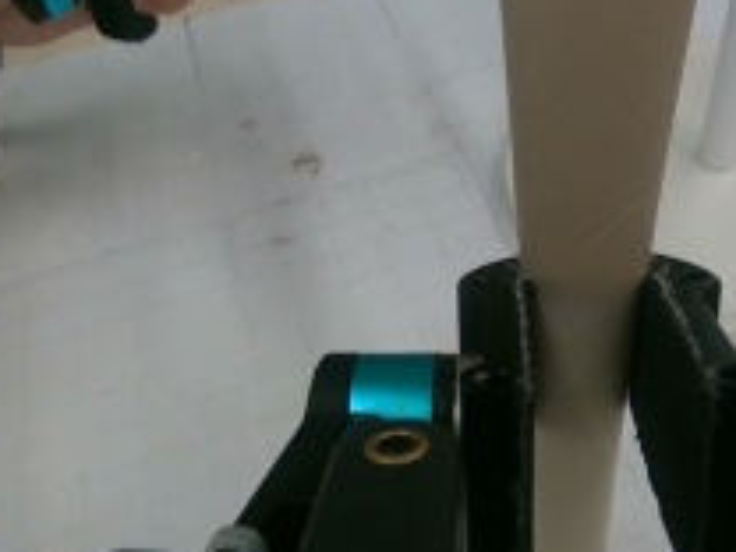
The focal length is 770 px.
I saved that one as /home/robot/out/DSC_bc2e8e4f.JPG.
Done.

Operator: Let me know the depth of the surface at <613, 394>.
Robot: roughly 10.6 cm
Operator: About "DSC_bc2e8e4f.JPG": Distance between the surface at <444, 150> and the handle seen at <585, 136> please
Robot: roughly 33.6 cm
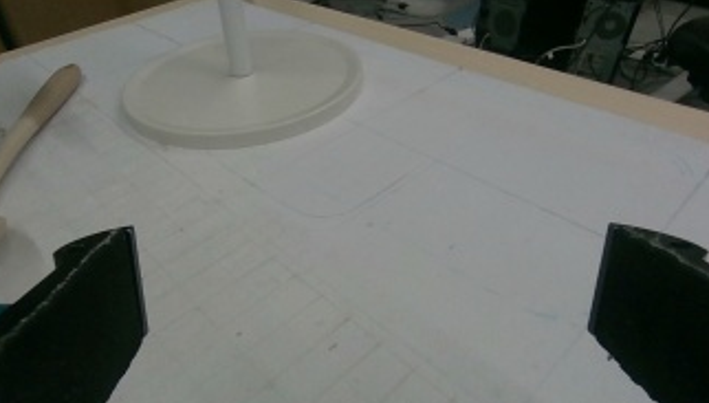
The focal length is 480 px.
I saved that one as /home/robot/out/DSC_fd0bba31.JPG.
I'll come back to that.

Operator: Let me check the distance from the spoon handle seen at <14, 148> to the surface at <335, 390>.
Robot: roughly 31.8 cm
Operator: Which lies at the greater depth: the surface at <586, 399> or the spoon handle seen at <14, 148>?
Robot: the spoon handle seen at <14, 148>
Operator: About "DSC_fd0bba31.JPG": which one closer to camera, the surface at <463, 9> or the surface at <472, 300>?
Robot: the surface at <472, 300>
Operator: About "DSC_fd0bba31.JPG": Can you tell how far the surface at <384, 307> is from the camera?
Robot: roughly 22.8 cm
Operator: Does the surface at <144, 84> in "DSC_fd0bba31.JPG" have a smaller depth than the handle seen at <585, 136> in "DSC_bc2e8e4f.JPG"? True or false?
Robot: false
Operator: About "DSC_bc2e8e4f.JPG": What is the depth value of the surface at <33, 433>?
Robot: roughly 34.0 cm
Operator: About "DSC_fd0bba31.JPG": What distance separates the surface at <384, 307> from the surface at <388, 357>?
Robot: roughly 2.8 cm
